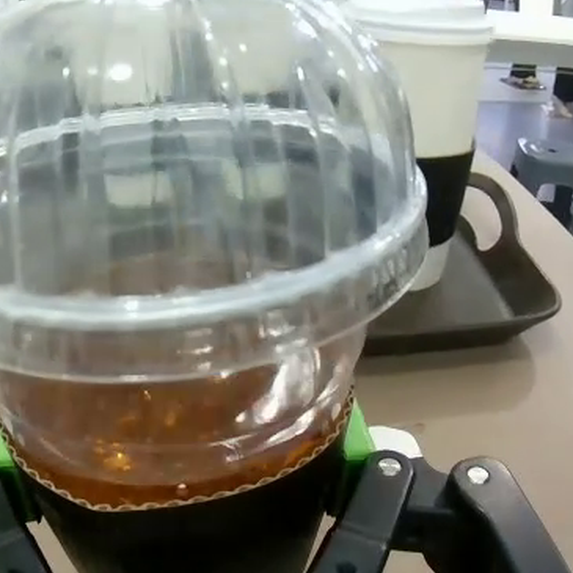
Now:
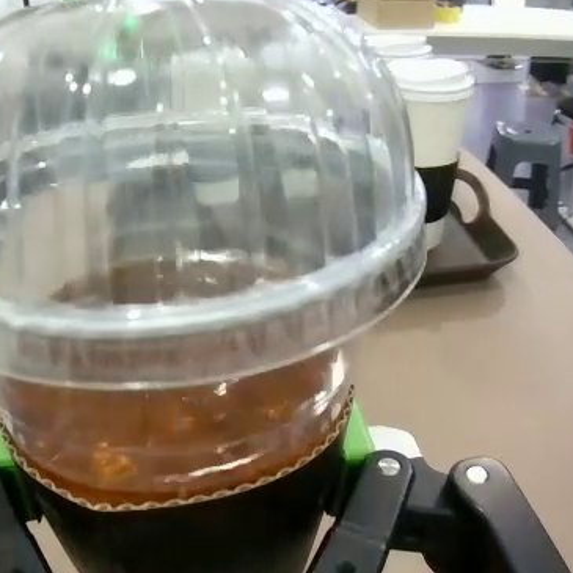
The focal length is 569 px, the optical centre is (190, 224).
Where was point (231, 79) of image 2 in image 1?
moved
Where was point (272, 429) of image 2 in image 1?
moved
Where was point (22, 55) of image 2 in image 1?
moved
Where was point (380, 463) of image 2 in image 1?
on the gripper
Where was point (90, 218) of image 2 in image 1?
moved
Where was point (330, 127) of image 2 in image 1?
moved
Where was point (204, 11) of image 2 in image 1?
moved
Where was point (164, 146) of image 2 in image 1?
moved
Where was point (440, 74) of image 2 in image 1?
[444, 7]
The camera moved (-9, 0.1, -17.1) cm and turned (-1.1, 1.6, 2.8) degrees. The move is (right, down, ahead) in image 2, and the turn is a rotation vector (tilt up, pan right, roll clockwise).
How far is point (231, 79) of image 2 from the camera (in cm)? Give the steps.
Match in image 1: it moved, so can't triangulate
Depth by eye ≈ 8.1 cm
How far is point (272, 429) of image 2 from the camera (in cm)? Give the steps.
Match in image 1: it moved, so can't triangulate
Depth by eye ≈ 8.9 cm
